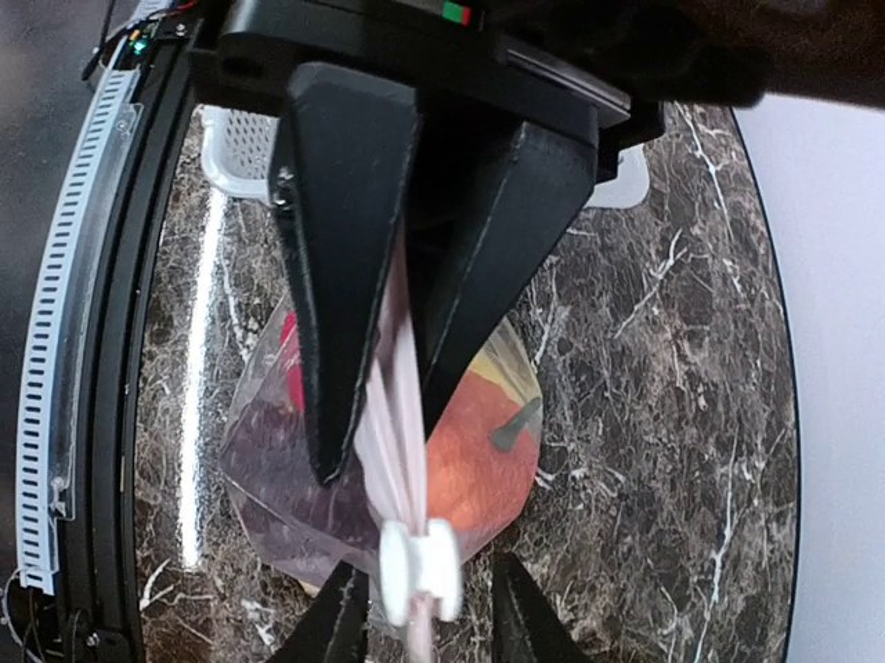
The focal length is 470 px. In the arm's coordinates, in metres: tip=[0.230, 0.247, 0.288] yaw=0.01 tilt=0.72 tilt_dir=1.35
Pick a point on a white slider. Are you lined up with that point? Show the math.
White slider: pixel (419, 565)
Where the gripper would land if lowered vertically: (430, 572)
Error right in the image ≈ -0.008 m
Error up in the image ≈ 0.009 m
Image right, in the arm's axes = (cos(yaw), sin(yaw)) = (cos(0.01), sin(0.01)) = (1.000, 0.010)
Image up, in the arm's axes = (-sin(yaw), cos(yaw)) = (-0.010, 1.000)
Move = error right · image right + error up · image up = -0.008 · (1.000, 0.010) + 0.009 · (-0.010, 1.000) = (-0.008, 0.009) m
Goal = tip + move = (0.230, 0.247) + (-0.008, 0.009) = (0.222, 0.256) m
Length of the move = √((-0.008)² + 0.009²) = 0.012 m
Lined up (within 0.02 m)? 0.012 < 0.02, so yes
